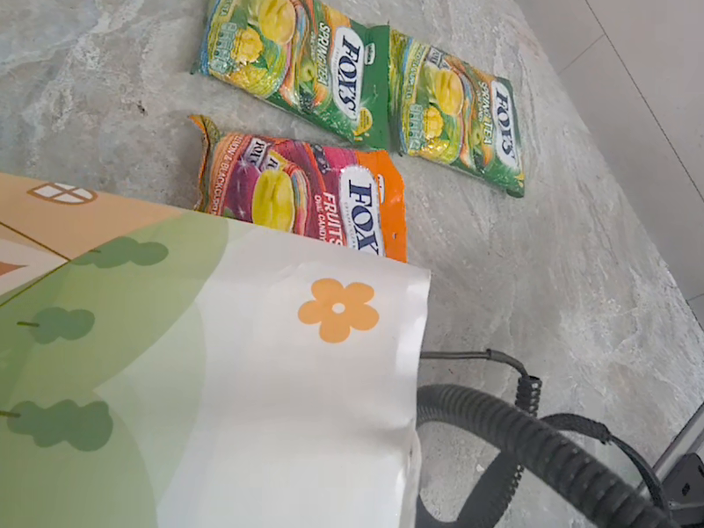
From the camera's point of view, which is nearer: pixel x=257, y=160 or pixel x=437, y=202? Pixel x=257, y=160.
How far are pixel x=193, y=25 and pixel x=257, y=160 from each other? Somewhere around 13.3 cm.
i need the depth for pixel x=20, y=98 Around 39.1 cm.
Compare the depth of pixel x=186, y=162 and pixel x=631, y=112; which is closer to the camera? The closer one is pixel x=186, y=162.
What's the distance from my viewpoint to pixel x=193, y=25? It's 47.8 cm away.
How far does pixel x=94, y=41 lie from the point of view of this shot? It's 43.0 cm away.
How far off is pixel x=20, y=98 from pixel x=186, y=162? Roughly 10.6 cm.
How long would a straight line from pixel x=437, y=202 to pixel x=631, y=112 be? My estimate is 36.6 cm.
